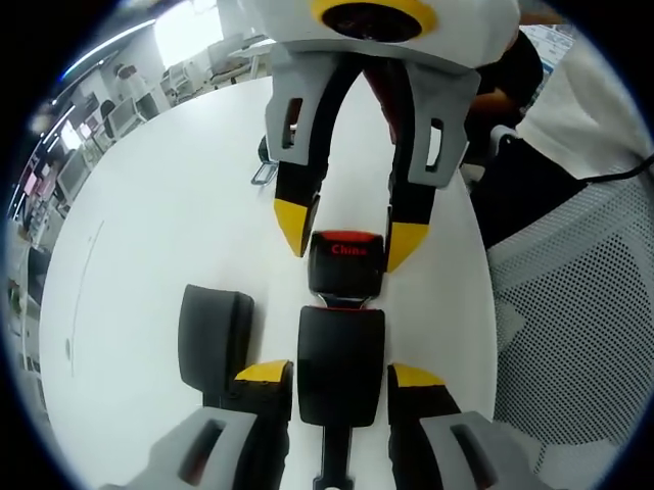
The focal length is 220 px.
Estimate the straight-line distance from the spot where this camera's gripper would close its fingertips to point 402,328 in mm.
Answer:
57

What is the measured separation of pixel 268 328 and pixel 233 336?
0.095ft

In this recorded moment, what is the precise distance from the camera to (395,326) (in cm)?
14.9

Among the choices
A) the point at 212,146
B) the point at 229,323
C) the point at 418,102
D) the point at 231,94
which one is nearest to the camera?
the point at 418,102

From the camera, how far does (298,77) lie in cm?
7.3

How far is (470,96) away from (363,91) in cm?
33.5

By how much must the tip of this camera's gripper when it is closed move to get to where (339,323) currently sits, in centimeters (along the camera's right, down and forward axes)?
(-0.1, -2.3, 0.1)

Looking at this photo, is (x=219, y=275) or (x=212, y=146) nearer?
(x=219, y=275)

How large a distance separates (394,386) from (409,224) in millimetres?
84

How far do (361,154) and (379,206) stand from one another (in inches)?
2.98

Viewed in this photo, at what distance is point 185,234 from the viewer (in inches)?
7.17

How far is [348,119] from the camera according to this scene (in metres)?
0.253

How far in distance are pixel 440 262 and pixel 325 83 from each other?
6.20 inches

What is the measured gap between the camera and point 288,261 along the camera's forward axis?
0.558 feet

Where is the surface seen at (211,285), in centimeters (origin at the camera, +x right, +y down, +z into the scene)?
(-10.5, 2.2, 16.1)

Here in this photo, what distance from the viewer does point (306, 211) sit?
0.123 metres

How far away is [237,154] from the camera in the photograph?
22.7 cm

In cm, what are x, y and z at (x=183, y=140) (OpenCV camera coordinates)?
(-25.8, -20.2, 25.9)

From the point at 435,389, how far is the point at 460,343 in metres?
0.092

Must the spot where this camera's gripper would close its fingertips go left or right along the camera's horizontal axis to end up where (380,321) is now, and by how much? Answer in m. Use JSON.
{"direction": "right", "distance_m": 0.022}

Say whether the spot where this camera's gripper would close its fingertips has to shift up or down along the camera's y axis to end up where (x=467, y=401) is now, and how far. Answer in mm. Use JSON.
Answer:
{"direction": "down", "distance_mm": 55}

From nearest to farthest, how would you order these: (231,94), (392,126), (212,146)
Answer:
(392,126), (212,146), (231,94)

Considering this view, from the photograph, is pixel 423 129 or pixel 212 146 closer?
pixel 423 129

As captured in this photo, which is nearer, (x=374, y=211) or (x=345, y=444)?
(x=345, y=444)

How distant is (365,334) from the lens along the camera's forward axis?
114mm

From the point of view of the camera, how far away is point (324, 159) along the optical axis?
4.52 inches

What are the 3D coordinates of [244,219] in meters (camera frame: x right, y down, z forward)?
(-0.084, -0.037, 0.187)
